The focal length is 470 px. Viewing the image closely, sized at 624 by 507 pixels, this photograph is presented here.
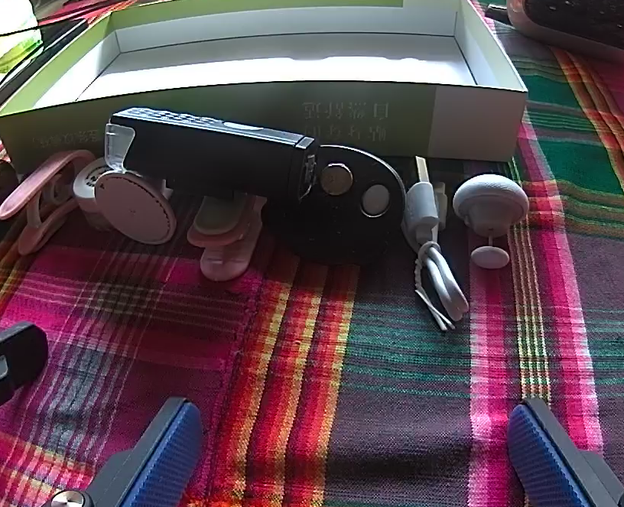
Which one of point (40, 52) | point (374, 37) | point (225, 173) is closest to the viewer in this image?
point (225, 173)

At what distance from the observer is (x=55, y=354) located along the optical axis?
13.9 centimetres

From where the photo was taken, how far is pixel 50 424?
0.122 m

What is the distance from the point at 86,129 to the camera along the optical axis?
191 mm

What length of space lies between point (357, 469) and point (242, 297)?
0.067 m

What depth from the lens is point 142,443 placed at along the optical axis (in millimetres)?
89

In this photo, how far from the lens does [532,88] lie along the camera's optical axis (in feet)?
0.791

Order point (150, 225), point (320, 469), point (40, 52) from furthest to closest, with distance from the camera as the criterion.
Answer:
point (40, 52)
point (150, 225)
point (320, 469)

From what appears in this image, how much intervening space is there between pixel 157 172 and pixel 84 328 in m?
0.058

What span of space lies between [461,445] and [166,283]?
0.108m

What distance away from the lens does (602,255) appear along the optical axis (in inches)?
6.00

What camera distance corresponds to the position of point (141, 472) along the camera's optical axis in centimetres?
8.0

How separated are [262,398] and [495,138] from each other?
13.6 cm

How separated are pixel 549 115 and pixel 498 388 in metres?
0.165

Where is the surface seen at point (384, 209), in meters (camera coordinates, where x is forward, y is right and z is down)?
(0.152, 0.023, -0.015)

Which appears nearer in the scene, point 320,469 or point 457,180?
point 320,469

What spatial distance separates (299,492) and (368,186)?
0.319 ft

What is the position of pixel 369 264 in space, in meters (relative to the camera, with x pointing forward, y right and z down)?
(0.157, 0.019, 0.004)

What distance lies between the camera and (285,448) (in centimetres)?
11.5

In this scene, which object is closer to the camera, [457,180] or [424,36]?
[457,180]

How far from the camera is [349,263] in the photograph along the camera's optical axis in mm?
153

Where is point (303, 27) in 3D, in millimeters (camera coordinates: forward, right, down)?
(290, -8, -151)
